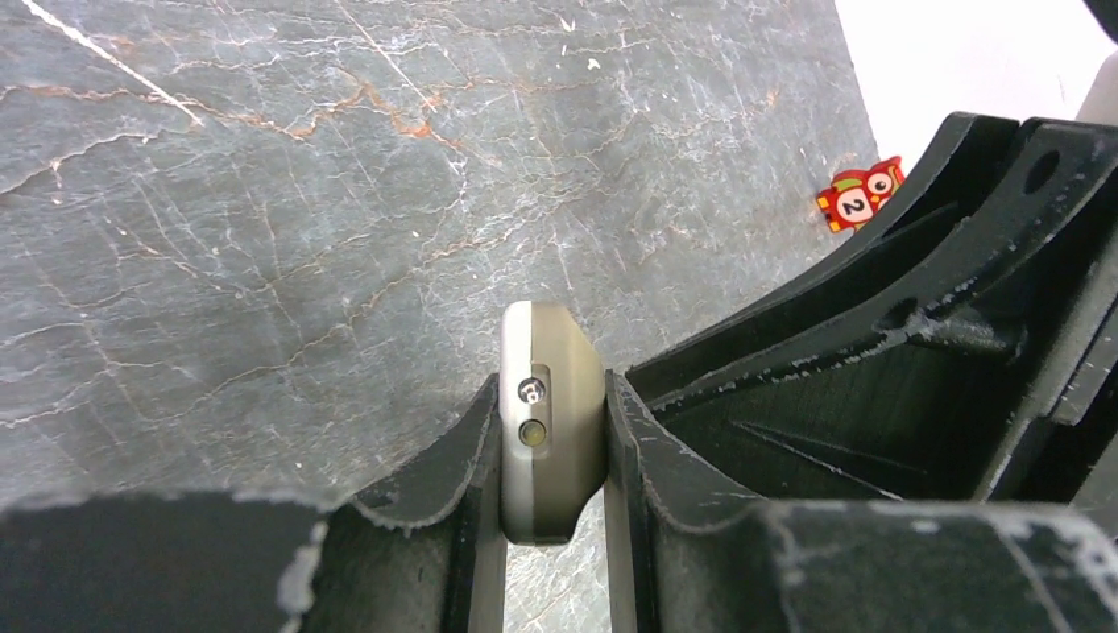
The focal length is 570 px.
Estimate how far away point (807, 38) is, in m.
0.582
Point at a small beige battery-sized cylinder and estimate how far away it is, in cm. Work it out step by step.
Position in the image: (553, 375)
Endpoints: (550, 302), (554, 543)
Apparent size = sqrt((554 - 550)^2 + (543 - 302)^2) = 241 px
Actual size: about 4.6 cm
Distance from the camera = focal length * actual size / apparent size = 570 * 4.6 / 241 = 10.9 cm
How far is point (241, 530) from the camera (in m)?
0.033
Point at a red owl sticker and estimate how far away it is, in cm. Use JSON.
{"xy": [864, 187], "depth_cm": 47.3}
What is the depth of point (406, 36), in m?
0.234
